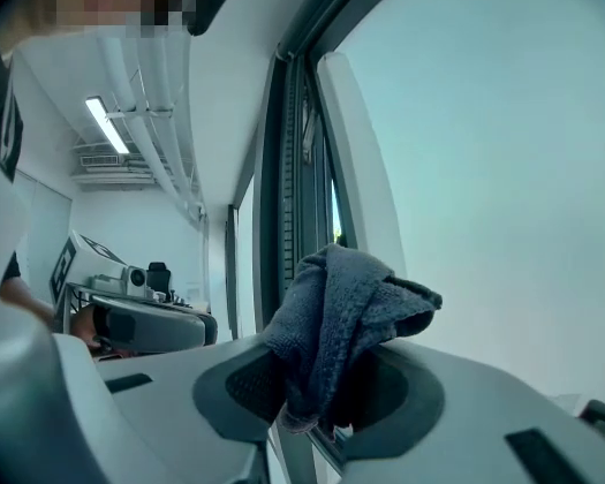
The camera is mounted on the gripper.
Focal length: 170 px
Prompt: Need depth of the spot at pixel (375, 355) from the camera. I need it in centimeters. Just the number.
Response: 6.3

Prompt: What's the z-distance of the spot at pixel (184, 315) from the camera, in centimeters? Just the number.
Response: 11.0

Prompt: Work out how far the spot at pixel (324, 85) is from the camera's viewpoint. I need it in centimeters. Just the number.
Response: 31.7

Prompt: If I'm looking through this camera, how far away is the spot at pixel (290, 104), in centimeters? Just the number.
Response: 29.6

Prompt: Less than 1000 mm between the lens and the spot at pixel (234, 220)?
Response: no

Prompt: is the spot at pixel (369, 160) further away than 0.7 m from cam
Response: no

